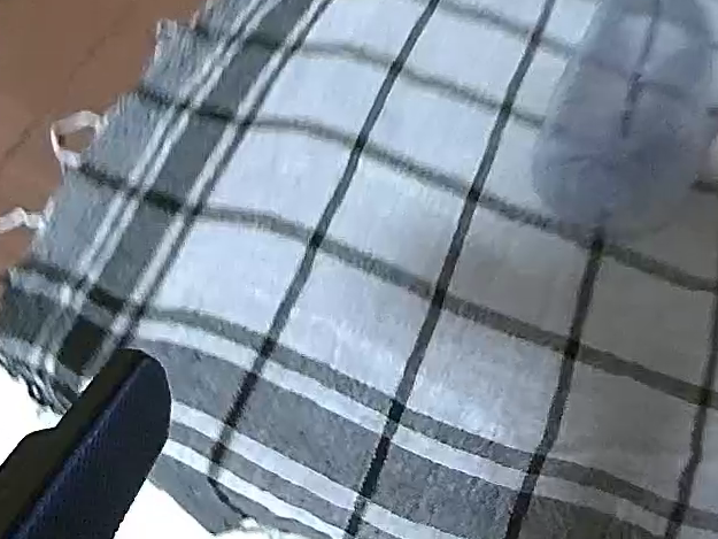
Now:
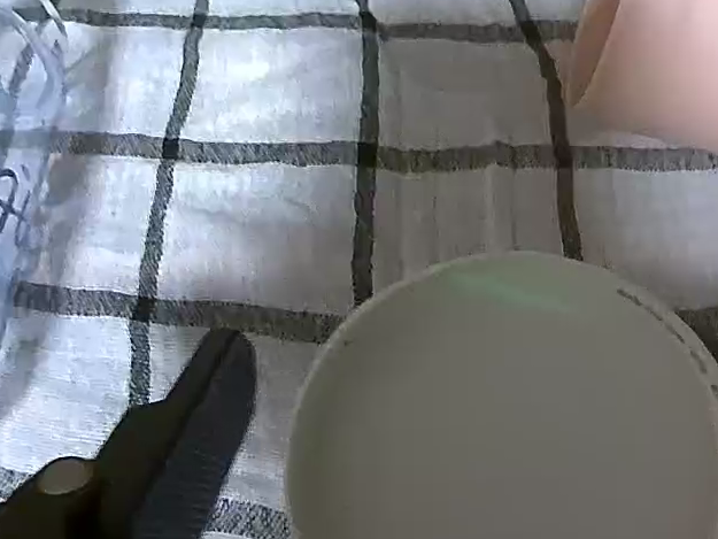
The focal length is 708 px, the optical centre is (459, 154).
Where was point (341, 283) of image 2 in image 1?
out of view
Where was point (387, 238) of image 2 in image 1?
out of view
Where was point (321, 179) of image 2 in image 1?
out of view
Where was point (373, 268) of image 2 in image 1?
out of view
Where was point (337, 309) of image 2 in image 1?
out of view
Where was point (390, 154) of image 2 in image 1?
out of view
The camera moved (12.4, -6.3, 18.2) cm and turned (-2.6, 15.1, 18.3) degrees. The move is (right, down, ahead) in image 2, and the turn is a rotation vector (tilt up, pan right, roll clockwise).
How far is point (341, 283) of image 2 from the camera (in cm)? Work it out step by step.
Match in image 1: out of view, so can't triangulate
Depth: about 17.6 cm
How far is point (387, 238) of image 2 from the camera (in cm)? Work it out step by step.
Match in image 1: out of view, so can't triangulate
Depth: about 18.5 cm
